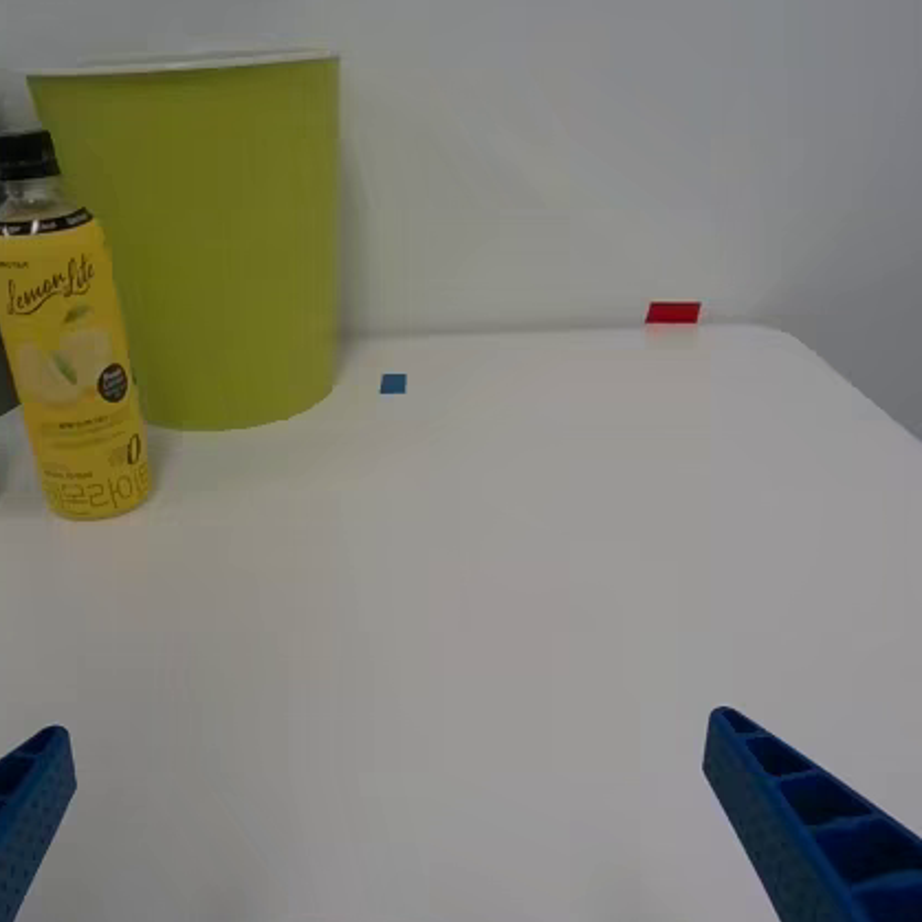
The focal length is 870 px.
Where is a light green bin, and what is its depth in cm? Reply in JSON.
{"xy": [218, 214], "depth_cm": 51.6}
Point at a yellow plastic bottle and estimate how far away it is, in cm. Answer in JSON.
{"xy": [51, 278], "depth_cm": 42.8}
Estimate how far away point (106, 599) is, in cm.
42.8
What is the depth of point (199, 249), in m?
0.526
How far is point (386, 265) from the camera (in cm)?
72.1
